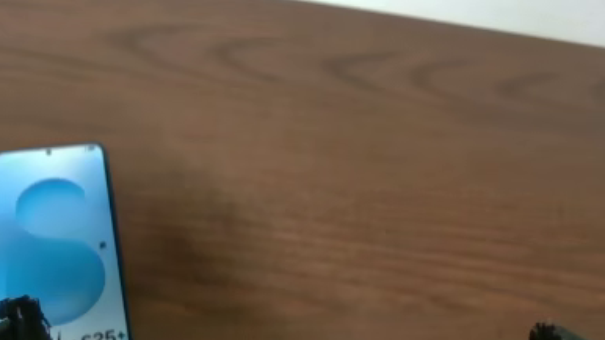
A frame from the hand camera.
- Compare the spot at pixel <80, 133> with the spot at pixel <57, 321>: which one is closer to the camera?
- The spot at pixel <57, 321>.
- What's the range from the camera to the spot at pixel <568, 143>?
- 52.6 cm.
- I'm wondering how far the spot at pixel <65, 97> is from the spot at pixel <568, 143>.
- 47.8 cm.
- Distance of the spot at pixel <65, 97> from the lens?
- 39.3 cm.
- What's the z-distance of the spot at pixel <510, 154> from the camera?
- 49.2 cm.
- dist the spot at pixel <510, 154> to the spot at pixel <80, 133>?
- 38.3 cm.
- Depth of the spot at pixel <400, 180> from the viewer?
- 43.4 cm.
